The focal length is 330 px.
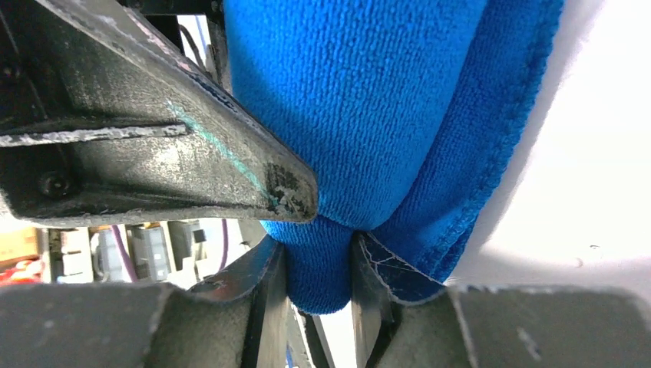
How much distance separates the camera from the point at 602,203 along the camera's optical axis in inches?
2.87

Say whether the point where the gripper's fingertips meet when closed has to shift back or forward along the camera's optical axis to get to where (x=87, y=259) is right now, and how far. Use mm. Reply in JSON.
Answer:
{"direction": "forward", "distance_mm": 2579}

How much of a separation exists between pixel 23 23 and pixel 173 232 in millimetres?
3329

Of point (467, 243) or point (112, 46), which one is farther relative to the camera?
point (467, 243)

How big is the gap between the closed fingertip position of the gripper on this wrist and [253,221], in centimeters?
20.0

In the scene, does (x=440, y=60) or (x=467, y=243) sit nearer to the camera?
(x=440, y=60)

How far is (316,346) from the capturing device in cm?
25.4

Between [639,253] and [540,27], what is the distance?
0.05m

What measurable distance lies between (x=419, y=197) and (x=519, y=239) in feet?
0.10

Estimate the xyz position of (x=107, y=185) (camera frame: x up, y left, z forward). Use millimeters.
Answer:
(0, 58, 89)

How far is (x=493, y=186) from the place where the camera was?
0.10 meters

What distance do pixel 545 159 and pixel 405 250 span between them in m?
0.06

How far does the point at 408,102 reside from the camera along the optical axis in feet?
0.28

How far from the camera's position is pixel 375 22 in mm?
72

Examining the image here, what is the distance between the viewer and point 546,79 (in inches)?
3.10

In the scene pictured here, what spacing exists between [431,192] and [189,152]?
0.07 m

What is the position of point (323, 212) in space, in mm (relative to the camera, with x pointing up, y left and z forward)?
(-8, 0, 102)

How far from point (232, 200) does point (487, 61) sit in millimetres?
73

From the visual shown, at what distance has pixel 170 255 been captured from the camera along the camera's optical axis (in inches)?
117.42

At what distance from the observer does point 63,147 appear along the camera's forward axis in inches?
3.53

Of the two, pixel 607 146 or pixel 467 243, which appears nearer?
pixel 607 146

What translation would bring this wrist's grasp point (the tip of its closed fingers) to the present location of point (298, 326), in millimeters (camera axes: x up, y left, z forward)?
(-102, 20, 128)

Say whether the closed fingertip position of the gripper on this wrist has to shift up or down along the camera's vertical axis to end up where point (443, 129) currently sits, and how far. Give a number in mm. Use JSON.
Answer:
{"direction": "up", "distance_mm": 33}

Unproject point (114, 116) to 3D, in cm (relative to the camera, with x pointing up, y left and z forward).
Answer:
(1.6, 4.9, 7.7)

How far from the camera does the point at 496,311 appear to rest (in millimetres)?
33
